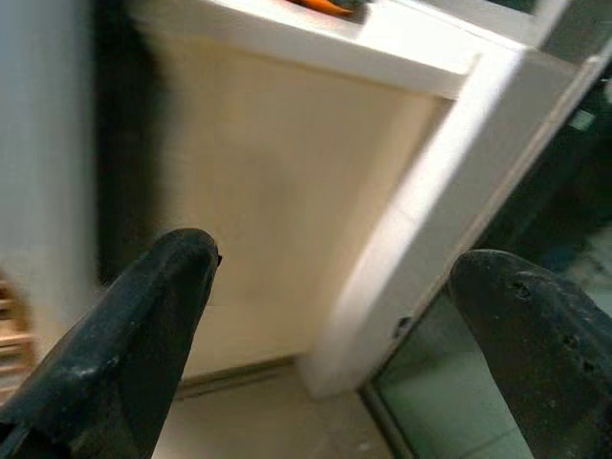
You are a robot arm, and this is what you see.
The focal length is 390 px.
the surface at 255,382 depth value = 92.0 cm.
the surface at 552,436 depth value = 6.8 cm.
the surface at 111,301 depth value = 6.6 cm.
